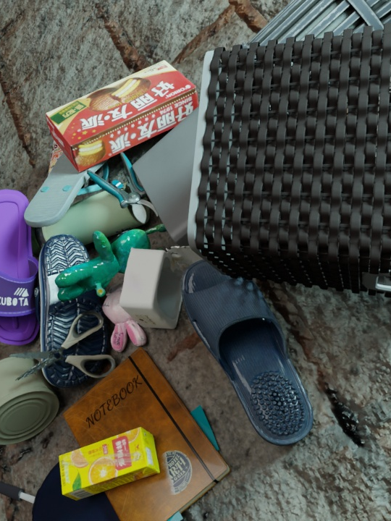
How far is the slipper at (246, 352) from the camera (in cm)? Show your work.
Edge pixels: (198, 261), (304, 437)
Real size parallel to the image plane ~ 25.7 cm
Size in pixels = sqrt((304 - 198)**2 + (437 - 261)**2) = 205 px
Focal length ~ 660 px
Depth = focal length * real size / size in pixels = 660 * 25.7 / 205 = 82.7 cm
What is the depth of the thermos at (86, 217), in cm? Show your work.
Edge pixels: (41, 244), (144, 206)
Real size parallel to the image plane ~ 18.9 cm
Size in pixels = sqrt((144 - 41)**2 + (244 - 206)**2) = 110 px
Depth = focal length * real size / size in pixels = 660 * 18.9 / 110 = 113.4 cm
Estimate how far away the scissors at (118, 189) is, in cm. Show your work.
Edge pixels: (122, 152), (154, 212)
Real size parallel to the image plane ~ 10.8 cm
Size in pixels = sqrt((154 - 122)**2 + (212 - 152)**2) = 68 px
Depth = focal length * real size / size in pixels = 660 * 10.8 / 68 = 104.8 cm
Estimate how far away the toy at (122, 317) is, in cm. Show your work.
Edge pixels: (111, 291), (140, 346)
Real size parallel to the image plane ~ 9.6 cm
Size in pixels = sqrt((140 - 111)**2 + (346 - 291)**2) = 62 px
Depth = focal length * real size / size in pixels = 660 * 9.6 / 62 = 102.2 cm
